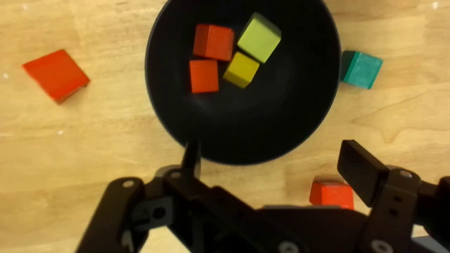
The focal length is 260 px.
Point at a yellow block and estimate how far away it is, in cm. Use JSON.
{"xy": [244, 66], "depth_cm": 26.0}
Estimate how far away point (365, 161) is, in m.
0.132
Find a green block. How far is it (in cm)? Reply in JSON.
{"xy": [363, 70], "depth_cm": 27.2}
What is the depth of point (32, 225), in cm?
32.1
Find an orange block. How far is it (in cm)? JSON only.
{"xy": [204, 76], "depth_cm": 26.0}
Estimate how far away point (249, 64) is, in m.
0.260
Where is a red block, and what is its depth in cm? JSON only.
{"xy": [219, 42], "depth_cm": 24.0}
